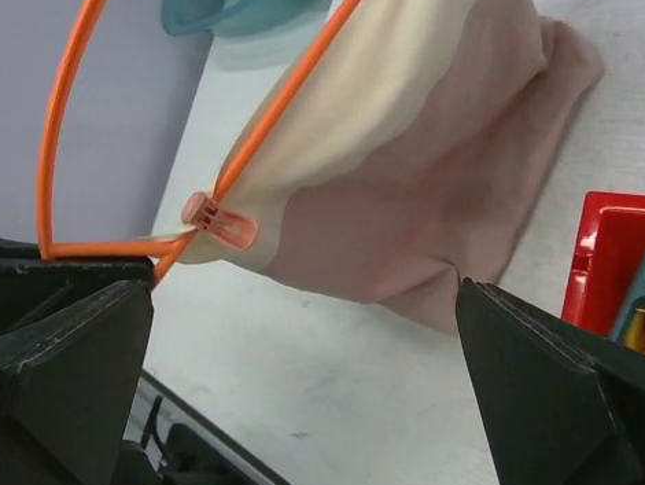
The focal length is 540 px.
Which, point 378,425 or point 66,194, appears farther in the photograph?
point 66,194

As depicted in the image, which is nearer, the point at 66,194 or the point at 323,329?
the point at 323,329

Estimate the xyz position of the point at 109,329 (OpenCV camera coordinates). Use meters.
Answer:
(-0.049, 0.020, 0.123)

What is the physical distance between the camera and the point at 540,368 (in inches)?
3.97

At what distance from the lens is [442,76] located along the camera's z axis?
0.277 meters

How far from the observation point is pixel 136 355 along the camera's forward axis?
0.142m

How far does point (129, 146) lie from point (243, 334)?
293 millimetres

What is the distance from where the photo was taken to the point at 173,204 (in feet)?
2.123

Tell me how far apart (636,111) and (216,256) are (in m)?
0.264

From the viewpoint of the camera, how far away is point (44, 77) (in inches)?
22.26

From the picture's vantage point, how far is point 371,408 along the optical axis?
40.5 centimetres

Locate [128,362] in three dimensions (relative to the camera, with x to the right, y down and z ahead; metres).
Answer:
(-0.049, 0.030, 0.136)

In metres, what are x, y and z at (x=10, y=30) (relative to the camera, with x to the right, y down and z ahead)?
(-0.323, -0.218, 0.534)

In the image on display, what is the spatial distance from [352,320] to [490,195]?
14.6 cm

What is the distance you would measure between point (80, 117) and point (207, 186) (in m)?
0.167

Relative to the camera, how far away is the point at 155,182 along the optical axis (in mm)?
681

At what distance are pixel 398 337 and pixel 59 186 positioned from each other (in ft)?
1.402

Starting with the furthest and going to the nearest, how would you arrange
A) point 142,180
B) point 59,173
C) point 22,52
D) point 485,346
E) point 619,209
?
point 142,180 → point 59,173 → point 22,52 → point 619,209 → point 485,346

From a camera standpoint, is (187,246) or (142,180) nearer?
(187,246)

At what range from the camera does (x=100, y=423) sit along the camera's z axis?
11.8cm

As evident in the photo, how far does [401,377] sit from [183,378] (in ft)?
0.867

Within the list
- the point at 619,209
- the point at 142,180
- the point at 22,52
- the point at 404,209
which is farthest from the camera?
the point at 142,180

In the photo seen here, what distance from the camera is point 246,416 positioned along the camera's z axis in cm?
48.8
